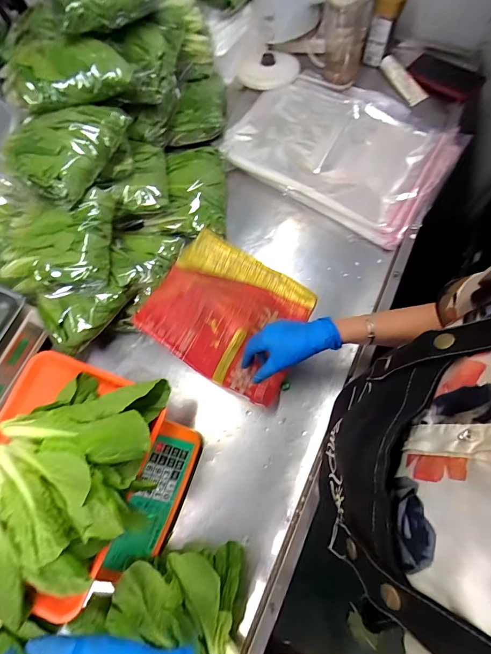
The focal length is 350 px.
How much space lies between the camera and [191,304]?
639 millimetres

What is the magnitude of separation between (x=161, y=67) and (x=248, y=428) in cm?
71.3

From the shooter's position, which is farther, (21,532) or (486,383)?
(21,532)

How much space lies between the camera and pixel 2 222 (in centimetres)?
66.2

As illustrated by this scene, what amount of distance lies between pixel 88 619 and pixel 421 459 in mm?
520

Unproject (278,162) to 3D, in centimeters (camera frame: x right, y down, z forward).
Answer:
(7.3, -36.5, 78.2)

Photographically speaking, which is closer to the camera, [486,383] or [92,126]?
[486,383]

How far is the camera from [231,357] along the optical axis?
0.635 metres

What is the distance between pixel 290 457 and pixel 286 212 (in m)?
0.499

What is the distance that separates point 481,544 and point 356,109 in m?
0.841

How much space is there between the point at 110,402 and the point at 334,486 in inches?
11.97

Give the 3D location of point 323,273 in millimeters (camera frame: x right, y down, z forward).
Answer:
(156, -107, 705)

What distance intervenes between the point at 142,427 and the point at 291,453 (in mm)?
275

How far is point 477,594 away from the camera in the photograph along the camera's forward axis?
198mm

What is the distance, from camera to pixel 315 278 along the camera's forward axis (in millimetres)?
701

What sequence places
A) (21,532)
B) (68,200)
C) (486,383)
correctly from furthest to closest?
(68,200), (21,532), (486,383)

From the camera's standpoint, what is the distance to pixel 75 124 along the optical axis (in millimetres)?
583

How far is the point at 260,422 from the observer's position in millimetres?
623

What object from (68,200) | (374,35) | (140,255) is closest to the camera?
(68,200)

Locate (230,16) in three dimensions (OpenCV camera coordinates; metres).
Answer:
(-0.037, -0.760, 0.864)

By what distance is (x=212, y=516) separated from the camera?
1.950 feet

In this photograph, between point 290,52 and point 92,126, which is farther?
point 290,52

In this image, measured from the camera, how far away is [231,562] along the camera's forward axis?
53.9cm
